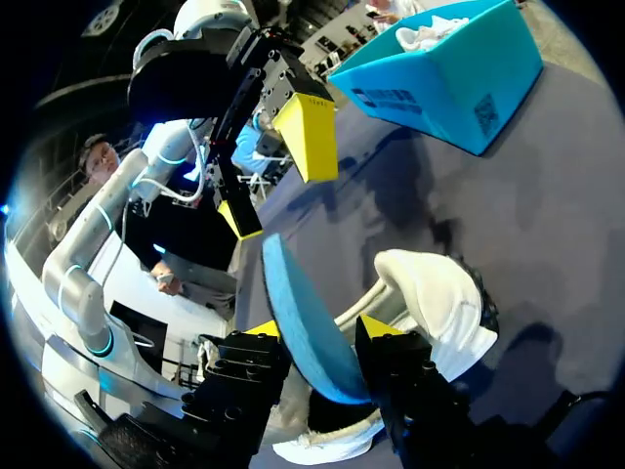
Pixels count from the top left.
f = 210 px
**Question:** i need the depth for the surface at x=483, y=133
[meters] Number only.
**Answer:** 0.160

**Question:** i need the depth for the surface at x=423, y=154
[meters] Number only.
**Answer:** 0.258

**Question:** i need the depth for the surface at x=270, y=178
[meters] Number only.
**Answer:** 3.348

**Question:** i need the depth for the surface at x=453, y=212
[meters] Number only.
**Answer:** 0.193

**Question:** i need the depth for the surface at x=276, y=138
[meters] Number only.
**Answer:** 2.287

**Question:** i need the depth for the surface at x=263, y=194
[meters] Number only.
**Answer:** 4.094

